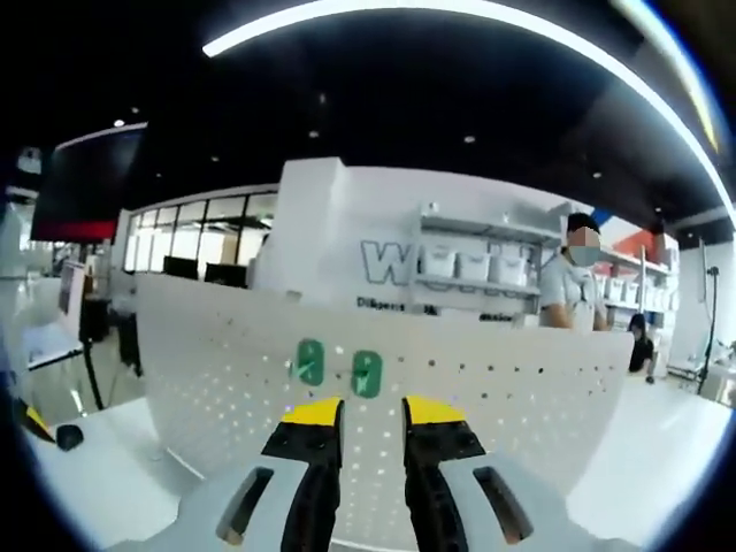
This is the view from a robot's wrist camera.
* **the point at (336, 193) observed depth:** 2.67 metres
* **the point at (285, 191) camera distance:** 2.67 metres
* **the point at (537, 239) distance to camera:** 2.17 metres
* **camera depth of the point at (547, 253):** 2.31 metres
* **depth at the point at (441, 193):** 2.61 metres
